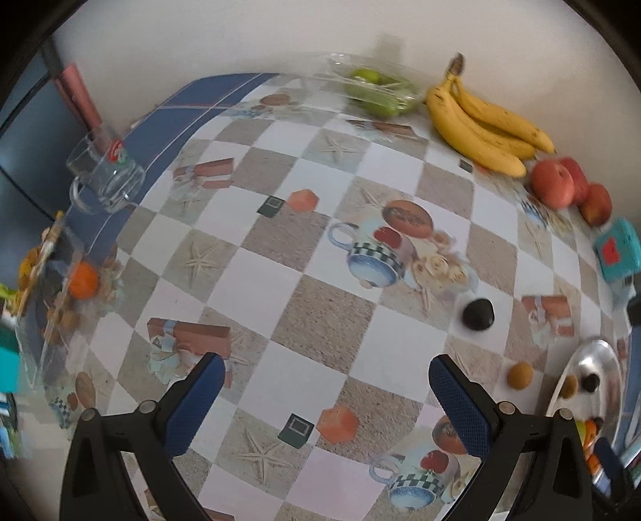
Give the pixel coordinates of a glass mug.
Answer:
(106,180)

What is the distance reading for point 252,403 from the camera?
0.170 m

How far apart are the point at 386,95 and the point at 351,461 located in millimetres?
391

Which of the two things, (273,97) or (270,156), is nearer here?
(270,156)

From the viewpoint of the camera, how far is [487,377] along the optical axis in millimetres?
171

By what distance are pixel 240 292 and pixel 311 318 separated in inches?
2.55

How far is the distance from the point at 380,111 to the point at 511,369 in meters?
0.346

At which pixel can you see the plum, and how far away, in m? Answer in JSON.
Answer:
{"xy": [478, 315], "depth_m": 0.173}

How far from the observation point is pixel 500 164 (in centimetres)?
23.3

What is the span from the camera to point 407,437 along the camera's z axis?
15.8 cm

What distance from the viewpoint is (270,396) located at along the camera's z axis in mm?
172

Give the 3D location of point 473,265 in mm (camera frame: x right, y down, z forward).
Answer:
(144, -16, 208)

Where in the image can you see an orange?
[82, 281]

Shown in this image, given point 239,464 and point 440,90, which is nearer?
point 239,464

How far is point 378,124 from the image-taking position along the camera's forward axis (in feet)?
0.925

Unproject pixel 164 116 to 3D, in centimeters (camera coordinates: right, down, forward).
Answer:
(-32.6, -33.7, 33.6)

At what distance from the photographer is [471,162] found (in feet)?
0.846

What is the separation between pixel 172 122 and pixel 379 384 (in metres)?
0.520

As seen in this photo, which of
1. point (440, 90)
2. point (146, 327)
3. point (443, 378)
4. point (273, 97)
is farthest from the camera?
point (273, 97)

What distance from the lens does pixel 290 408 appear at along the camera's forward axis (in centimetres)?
16.9
